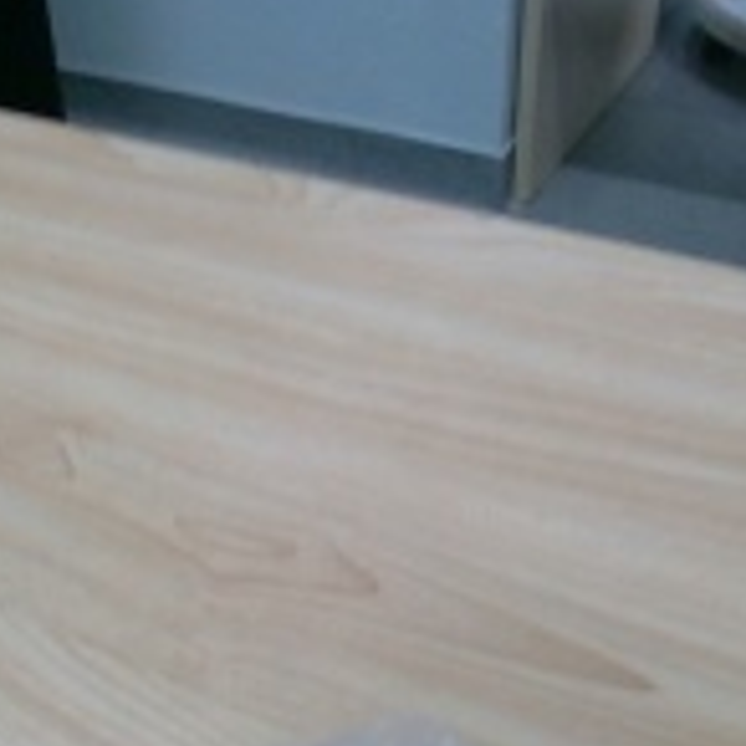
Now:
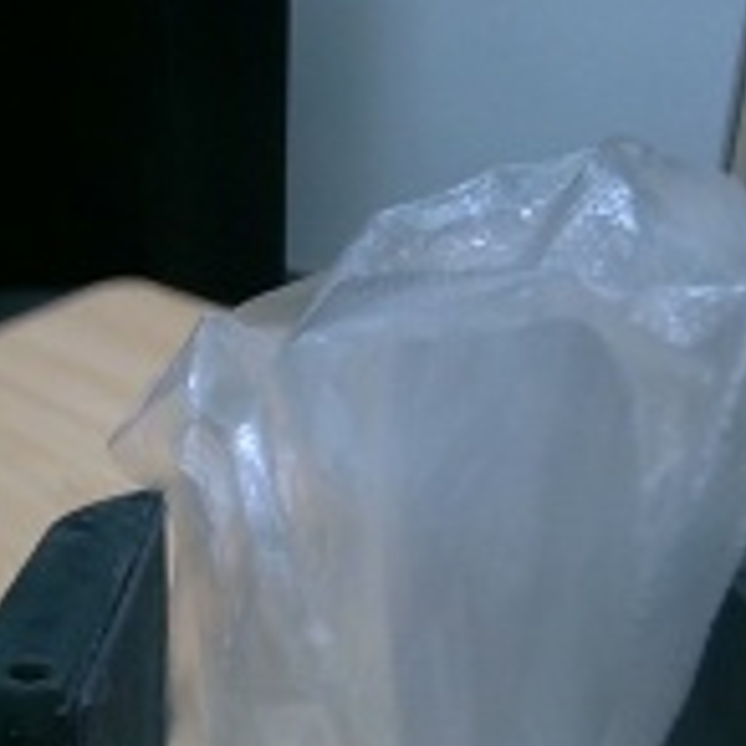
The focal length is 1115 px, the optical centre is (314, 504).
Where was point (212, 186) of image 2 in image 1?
out of view
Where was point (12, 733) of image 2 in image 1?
on the gripper
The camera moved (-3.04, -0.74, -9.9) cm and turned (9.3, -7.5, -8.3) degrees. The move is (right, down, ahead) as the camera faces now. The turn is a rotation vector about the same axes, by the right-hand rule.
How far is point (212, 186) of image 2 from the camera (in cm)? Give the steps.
Match in image 1: out of view, so can't triangulate
Depth ~ 163.7 cm
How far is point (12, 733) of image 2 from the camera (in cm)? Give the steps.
Match in image 1: it moves with the camera, so can't triangulate
Depth ~ 7.2 cm
